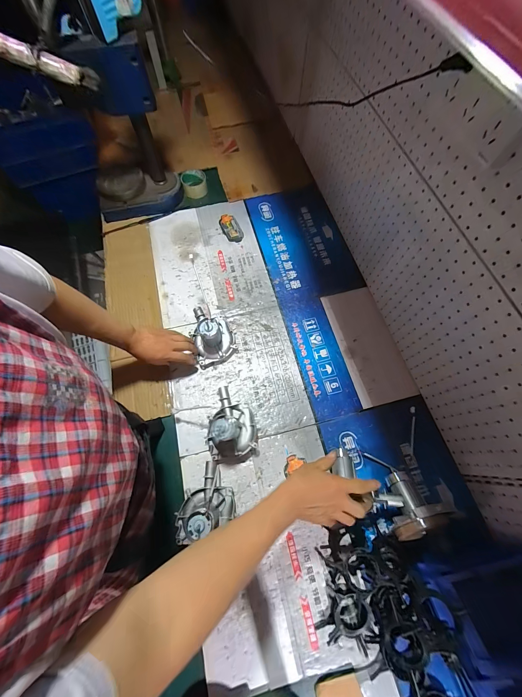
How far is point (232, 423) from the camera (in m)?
0.52
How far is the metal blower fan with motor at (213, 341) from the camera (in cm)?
67.7
